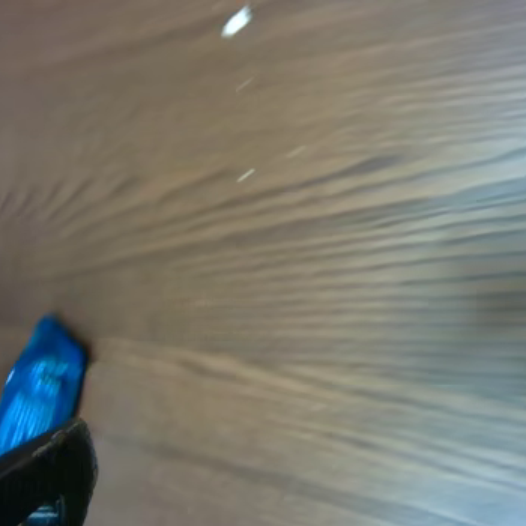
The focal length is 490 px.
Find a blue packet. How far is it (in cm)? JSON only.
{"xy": [42, 383], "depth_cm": 35.5}
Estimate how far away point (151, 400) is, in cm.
35.1
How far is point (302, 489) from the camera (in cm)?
29.9
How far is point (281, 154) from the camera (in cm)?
28.1
